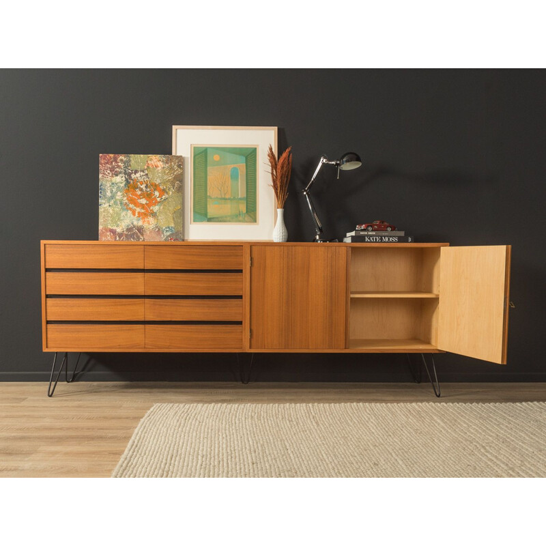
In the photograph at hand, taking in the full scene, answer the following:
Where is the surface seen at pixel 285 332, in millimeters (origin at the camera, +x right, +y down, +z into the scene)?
(75, 351, 2652)

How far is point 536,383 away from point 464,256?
1.26 metres

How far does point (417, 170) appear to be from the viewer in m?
3.04

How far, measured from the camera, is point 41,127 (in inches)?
118

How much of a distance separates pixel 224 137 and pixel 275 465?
209 cm

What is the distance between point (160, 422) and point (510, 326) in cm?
239

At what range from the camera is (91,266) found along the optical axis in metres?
2.62

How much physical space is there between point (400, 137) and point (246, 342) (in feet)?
5.67

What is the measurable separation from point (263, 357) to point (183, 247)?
95 centimetres

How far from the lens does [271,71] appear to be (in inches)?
118

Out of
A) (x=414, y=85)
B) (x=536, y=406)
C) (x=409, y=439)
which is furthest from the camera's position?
(x=414, y=85)

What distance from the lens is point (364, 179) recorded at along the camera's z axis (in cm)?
304

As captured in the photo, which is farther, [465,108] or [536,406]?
[465,108]

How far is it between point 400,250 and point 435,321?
54cm

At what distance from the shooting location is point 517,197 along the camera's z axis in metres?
3.07

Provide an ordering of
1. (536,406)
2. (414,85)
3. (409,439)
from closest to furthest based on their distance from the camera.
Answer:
(409,439) < (536,406) < (414,85)

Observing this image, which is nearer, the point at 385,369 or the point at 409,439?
the point at 409,439

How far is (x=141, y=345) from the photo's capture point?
2.65 metres

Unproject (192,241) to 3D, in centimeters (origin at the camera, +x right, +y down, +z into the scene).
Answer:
(-49, -19, 271)

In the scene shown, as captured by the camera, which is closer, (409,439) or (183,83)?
(409,439)

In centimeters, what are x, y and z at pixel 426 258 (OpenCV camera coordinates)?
(102, -10, 295)

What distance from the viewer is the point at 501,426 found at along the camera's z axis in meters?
2.23

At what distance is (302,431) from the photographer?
7.02ft
